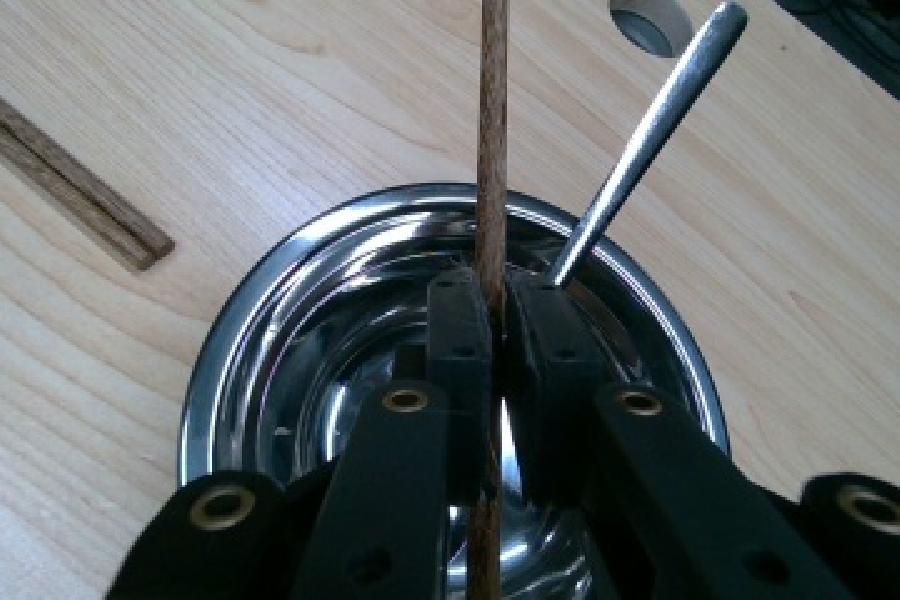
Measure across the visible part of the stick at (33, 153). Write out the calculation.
True span: about 1.3 cm
Endpoints: (22, 168), (48, 137)
Span in the image = sqrt((48 - 22)^2 + (168 - 137)^2) = 40 px
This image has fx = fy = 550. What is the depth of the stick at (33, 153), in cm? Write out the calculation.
Depth = focal length * true span / span in the image = 550 * 1.3 / 40 = 17.9 cm
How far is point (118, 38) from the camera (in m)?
0.20
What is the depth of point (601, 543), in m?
0.07
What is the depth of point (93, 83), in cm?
19.2
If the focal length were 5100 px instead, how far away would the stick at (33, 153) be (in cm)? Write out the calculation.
Depth = focal length * true span / span in the image = 5100 * 1.3 / 40 = 165.8 cm
